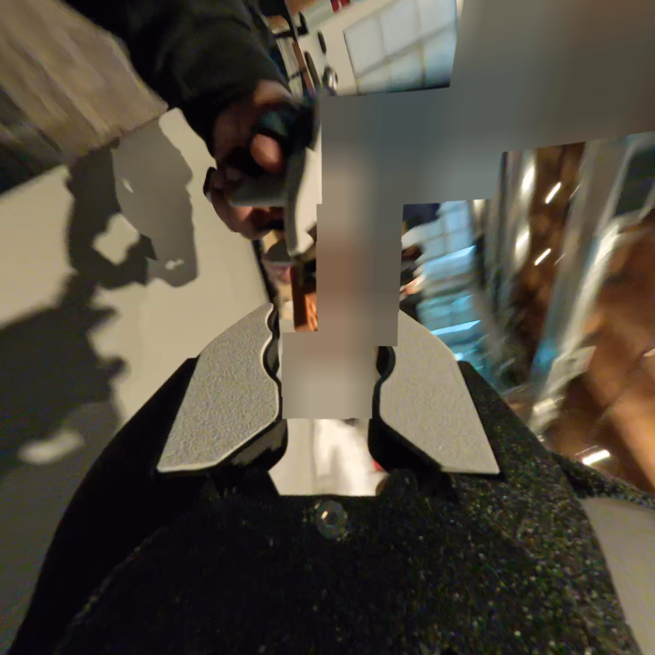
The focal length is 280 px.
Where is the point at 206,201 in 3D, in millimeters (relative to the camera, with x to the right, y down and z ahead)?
(-154, -161, 355)

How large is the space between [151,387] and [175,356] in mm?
36

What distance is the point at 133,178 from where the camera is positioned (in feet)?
0.860

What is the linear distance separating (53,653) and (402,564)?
0.159 ft

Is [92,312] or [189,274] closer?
[92,312]

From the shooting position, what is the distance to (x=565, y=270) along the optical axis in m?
3.181

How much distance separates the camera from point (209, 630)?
3.8 cm

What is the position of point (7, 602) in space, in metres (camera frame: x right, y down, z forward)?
(-0.159, 0.137, 0.141)

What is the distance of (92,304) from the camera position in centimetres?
20.7

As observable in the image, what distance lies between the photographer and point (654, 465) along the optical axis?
128.76 inches

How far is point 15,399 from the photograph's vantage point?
0.522ft

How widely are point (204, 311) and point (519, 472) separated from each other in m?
0.310

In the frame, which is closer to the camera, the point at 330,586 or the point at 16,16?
the point at 330,586

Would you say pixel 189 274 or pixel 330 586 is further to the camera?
pixel 189 274

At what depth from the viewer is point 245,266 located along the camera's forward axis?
1.325 ft

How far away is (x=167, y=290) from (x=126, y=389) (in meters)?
0.100

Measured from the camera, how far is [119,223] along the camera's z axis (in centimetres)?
24.0

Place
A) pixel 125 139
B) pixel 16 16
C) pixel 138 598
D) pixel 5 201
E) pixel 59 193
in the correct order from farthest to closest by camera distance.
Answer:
pixel 16 16, pixel 125 139, pixel 59 193, pixel 5 201, pixel 138 598

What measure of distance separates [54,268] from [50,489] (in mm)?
138

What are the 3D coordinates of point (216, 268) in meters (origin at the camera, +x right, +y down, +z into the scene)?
(-0.136, -0.072, 0.344)

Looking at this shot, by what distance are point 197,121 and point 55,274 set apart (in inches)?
6.34

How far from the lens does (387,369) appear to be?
0.091m

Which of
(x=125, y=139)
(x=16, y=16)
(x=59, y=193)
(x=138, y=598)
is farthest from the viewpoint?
(x=16, y=16)
